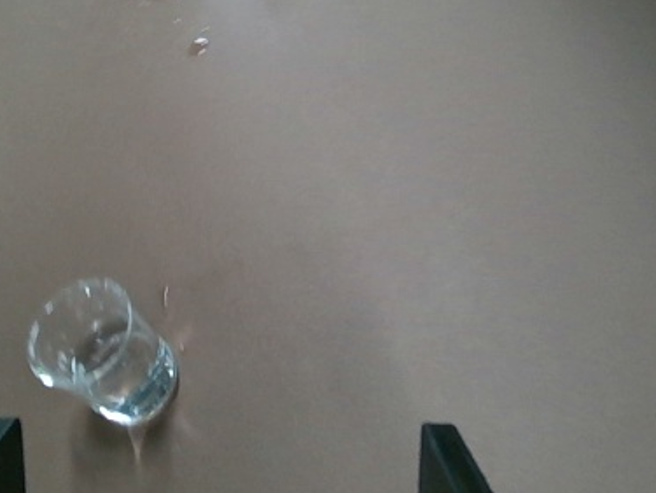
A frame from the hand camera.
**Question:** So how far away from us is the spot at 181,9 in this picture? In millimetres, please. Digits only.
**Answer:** 478

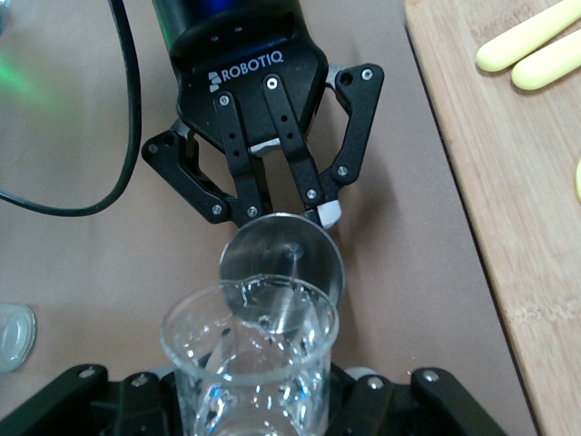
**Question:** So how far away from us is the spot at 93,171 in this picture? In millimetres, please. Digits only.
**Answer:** 406

